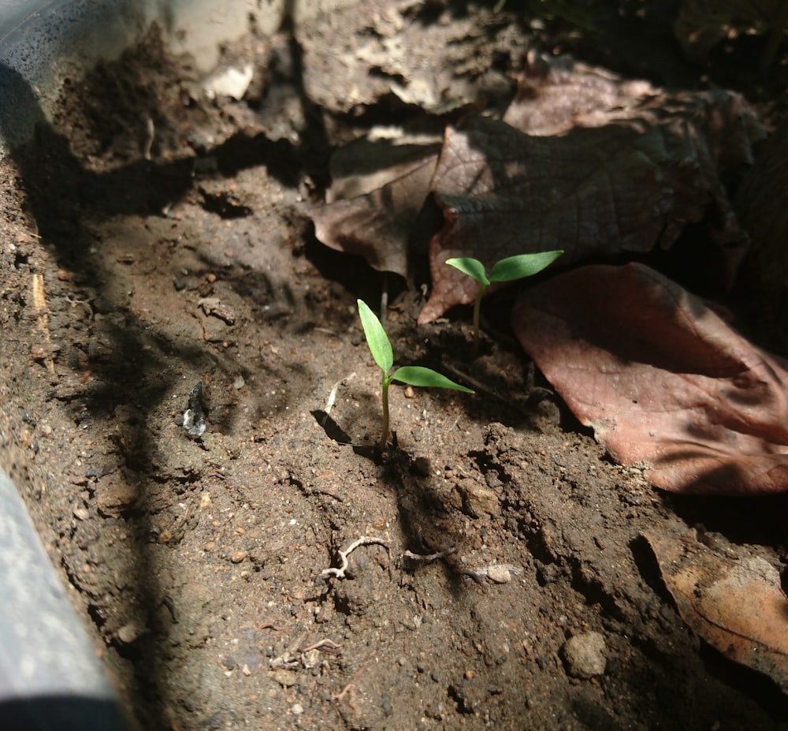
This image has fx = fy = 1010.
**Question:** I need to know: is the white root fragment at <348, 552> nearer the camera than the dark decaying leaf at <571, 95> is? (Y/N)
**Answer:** Y

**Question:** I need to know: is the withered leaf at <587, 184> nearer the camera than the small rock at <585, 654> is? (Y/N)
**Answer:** N

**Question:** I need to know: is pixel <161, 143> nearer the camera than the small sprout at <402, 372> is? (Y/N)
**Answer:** N

